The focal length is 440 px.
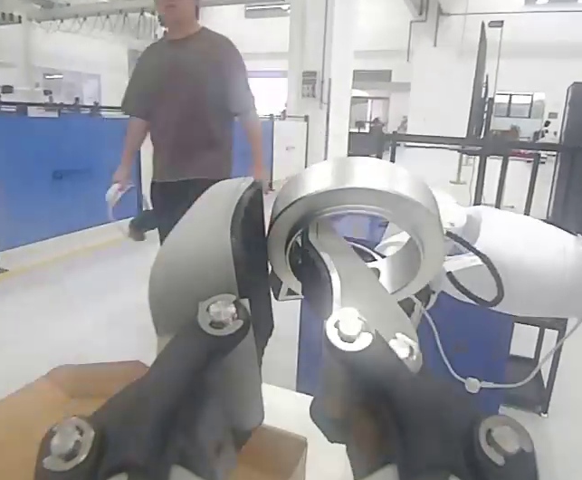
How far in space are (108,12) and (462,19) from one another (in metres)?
5.124

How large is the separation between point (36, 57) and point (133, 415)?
650.5 centimetres

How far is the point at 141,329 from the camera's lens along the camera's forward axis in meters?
2.365

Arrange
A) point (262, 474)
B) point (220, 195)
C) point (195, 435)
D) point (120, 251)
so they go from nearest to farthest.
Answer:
point (195, 435) < point (220, 195) < point (262, 474) < point (120, 251)

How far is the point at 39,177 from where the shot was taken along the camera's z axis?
10.344 ft

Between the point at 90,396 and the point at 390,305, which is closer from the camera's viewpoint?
the point at 390,305

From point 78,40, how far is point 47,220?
3.564 m

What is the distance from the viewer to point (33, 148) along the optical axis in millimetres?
3081

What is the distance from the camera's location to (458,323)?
1287mm

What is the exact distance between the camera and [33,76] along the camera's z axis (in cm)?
512.5

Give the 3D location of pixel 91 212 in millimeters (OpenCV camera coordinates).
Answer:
(-1670, -231, 3594)

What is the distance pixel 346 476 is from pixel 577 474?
141.7 cm

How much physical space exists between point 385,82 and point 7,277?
557.0 centimetres

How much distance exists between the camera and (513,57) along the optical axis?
616.1 cm

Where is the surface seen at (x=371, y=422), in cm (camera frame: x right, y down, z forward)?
(1.6, 3.6, 8.5)

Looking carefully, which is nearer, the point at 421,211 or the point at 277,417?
the point at 421,211

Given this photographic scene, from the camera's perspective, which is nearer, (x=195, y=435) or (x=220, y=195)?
(x=195, y=435)

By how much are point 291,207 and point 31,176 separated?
3.565 metres

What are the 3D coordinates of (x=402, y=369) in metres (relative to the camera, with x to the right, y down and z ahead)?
(0.022, 0.026, 0.087)

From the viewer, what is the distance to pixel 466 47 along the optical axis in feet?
20.997

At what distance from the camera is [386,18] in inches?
251.61

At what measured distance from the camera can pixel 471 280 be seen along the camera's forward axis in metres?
0.439

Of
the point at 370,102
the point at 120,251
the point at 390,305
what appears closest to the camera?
the point at 390,305
